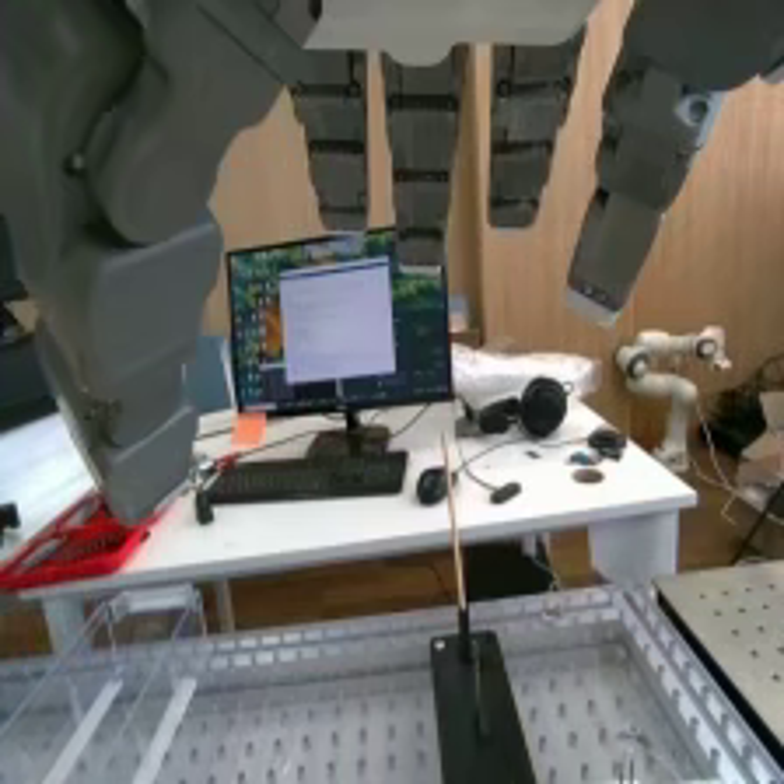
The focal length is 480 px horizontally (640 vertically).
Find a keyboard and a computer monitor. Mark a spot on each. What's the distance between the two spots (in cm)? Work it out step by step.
Keyboard: at (362, 474), depth ≈ 102.1 cm
Computer monitor: at (323, 323), depth ≈ 116.1 cm
Offset across the image ≈ 27.6 cm
Depth offset = 116.1 - 102.1 = 14.0 cm
Distance = sqrt(offset across the image^2 + depth offset^2) = sqrt(27.6^2 + 14.0^2) = 30.9 cm
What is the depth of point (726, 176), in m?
2.69
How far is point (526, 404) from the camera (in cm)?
110.8
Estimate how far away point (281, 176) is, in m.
2.65
